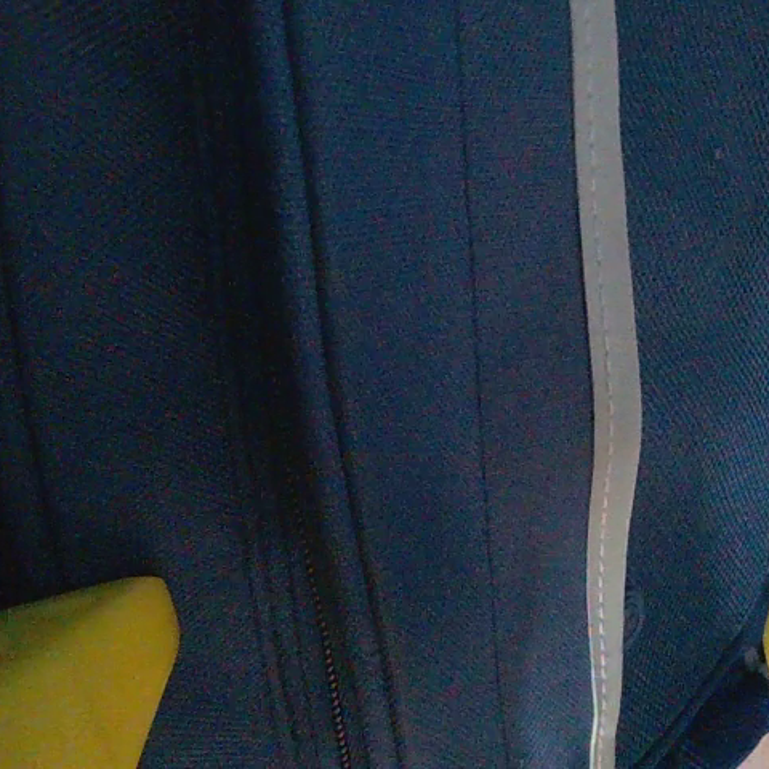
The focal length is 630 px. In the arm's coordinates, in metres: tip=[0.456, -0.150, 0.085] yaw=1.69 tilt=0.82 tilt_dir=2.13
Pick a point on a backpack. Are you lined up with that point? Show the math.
Backpack: at (189, 321)
Spot straight below the gripper: (403, 577)
Offset right in the image ~ -0.028 m
Offset up in the image ~ 0.044 m
Image right, in the arm's axes = (cos(yaw), sin(yaw)) = (cos(1.69), sin(1.69)) = (-0.119, 0.993)
Image up, in the arm's axes = (-sin(yaw), cos(yaw)) = (-0.993, -0.119)
Move = offset right * image right + offset up * image up = -0.028 * (-0.119, 0.993) + 0.044 * (-0.993, -0.119) = (-0.040, -0.033) m
Goal = tip + move = (0.456, -0.150) + (-0.040, -0.033) = (0.416, -0.183) m
Distance to move = sqrt((-0.040)**2 + (-0.033)**2) = 0.052 m
Lined up (within 0.02 m)? 0.052 >= 0.02, so no
